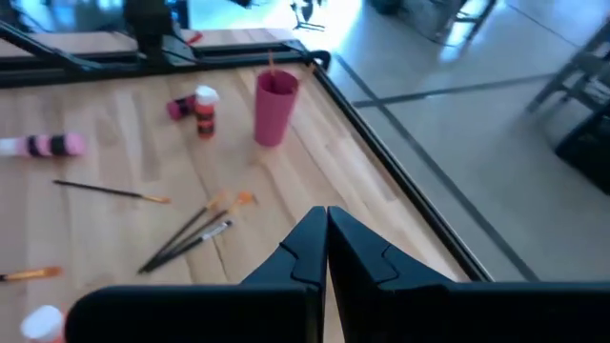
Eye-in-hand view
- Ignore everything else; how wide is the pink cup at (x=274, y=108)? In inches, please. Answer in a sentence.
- The pink cup at (x=274, y=108) is roughly 2.6 in across.
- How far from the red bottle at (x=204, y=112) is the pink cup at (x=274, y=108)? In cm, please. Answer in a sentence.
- The distance separating the pink cup at (x=274, y=108) and the red bottle at (x=204, y=112) is roughly 12.4 cm.
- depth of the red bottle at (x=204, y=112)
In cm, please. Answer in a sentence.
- Along the camera's viewing axis, the red bottle at (x=204, y=112) is 53.5 cm out.
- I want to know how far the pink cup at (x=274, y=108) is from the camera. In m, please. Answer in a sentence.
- The pink cup at (x=274, y=108) lies at roughly 0.524 m from the camera.
